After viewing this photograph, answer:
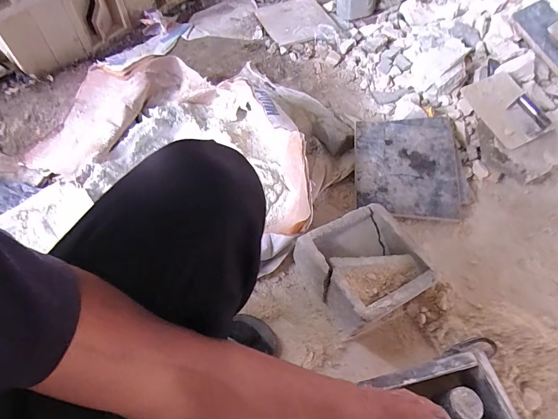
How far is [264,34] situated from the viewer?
1177 millimetres

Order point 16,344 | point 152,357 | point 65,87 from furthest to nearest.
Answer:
point 65,87 → point 152,357 → point 16,344

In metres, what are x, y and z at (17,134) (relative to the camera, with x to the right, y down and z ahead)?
(-0.693, -0.197, 0.887)

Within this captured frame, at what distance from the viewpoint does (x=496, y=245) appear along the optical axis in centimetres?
78.1

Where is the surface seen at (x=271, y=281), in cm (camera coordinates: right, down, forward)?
(-1.6, 15.1, 70.1)

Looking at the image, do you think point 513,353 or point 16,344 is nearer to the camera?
point 16,344

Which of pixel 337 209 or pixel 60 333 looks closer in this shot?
pixel 60 333

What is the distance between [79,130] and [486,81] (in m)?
1.064

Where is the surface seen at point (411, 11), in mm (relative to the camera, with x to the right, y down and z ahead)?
(482, -718, 1220)

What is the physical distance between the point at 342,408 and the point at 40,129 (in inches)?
37.90

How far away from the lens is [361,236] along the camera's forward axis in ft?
2.324

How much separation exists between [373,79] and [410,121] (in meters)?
0.251

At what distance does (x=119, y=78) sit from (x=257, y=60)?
0.456m

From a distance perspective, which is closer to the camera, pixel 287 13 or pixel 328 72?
pixel 328 72

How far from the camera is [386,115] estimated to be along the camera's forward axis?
96.6cm

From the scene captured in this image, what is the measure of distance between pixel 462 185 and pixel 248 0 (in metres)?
1.057

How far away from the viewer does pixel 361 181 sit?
81.8cm

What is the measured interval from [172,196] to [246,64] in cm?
90.4

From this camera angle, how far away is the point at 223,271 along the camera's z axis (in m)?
0.292

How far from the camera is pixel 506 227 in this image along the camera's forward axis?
81.2 cm

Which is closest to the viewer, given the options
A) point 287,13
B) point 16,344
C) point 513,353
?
point 16,344

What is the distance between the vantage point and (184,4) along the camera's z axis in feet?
4.143

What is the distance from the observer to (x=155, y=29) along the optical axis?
1094mm
